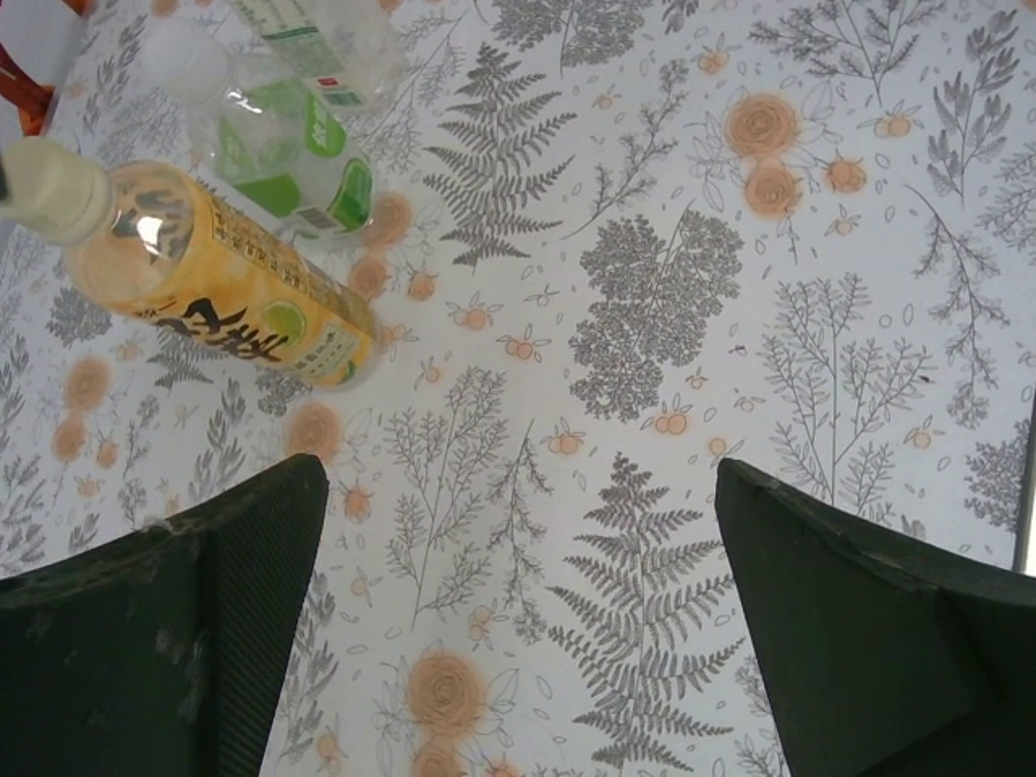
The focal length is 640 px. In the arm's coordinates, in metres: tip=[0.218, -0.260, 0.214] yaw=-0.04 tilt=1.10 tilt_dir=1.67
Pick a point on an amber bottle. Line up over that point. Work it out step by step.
Amber bottle: pixel (243, 292)
Where the gripper would land: (625, 500)
Error right in the image: about -0.144 m
Error up in the image: about 0.085 m
Image right, in the arm's axes = (cos(yaw), sin(yaw)) = (cos(-0.04), sin(-0.04)) = (0.999, -0.040)
Image up, in the arm's axes = (-sin(yaw), cos(yaw)) = (0.040, 0.999)
Move = error right * image right + error up * image up = -0.144 * (0.999, -0.040) + 0.085 * (0.040, 0.999) = (-0.140, 0.091) m
Goal = tip + move = (0.218, -0.260) + (-0.140, 0.091) = (0.078, -0.169) m
Distance to move = sqrt((-0.140)^2 + 0.091^2) = 0.167 m
Lined up already (within 0.02 m)? 0.167 >= 0.02, so no
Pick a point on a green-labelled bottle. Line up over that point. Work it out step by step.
Green-labelled bottle: pixel (300, 162)
Where the gripper would land: (625, 500)
Error right in the image: about -0.150 m
Error up in the image: about 0.172 m
Image right, in the arm's axes = (cos(yaw), sin(yaw)) = (cos(-0.04), sin(-0.04)) = (0.999, -0.040)
Image up, in the arm's axes = (-sin(yaw), cos(yaw)) = (0.040, 0.999)
Move = error right * image right + error up * image up = -0.150 * (0.999, -0.040) + 0.172 * (0.040, 0.999) = (-0.143, 0.178) m
Goal = tip + move = (0.218, -0.260) + (-0.143, 0.178) = (0.075, -0.082) m
Distance to move = sqrt((-0.143)^2 + 0.178^2) = 0.228 m
Lined up already (within 0.02 m)? 0.228 >= 0.02, so no
